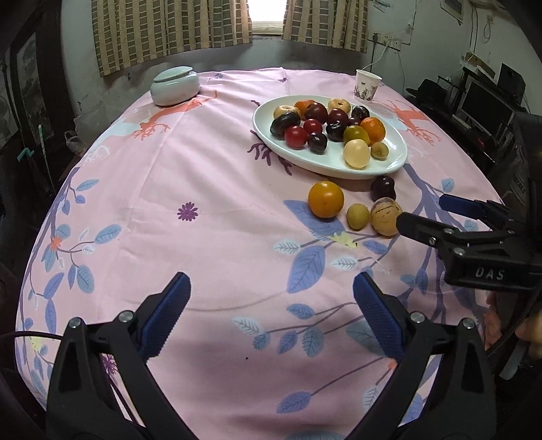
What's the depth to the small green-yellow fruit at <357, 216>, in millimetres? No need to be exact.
About 203 millimetres.
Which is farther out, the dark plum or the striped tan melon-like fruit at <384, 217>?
The dark plum.
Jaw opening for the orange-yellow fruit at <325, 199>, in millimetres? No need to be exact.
About 38 millimetres.
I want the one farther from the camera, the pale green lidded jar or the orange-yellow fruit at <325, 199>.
The pale green lidded jar.
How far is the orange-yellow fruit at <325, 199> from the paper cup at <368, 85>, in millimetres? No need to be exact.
About 428 millimetres.
